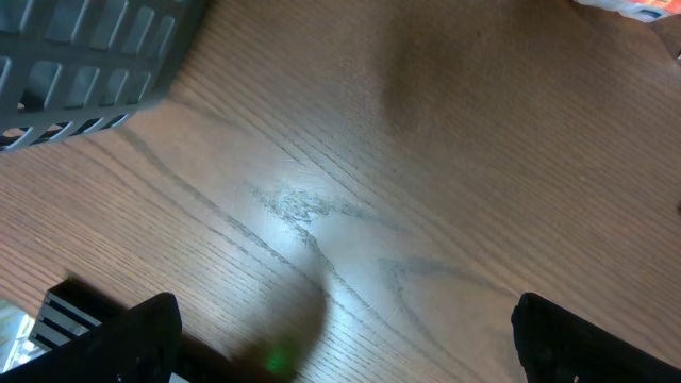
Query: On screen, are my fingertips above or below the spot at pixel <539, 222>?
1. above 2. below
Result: 2
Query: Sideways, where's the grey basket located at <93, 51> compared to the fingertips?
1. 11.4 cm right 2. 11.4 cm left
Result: 2
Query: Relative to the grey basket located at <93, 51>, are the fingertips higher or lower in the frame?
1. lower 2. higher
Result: 1
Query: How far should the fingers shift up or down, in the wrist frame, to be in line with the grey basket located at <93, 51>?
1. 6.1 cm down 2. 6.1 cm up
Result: 2
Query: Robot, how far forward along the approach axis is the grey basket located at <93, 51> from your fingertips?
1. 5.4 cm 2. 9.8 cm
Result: 2
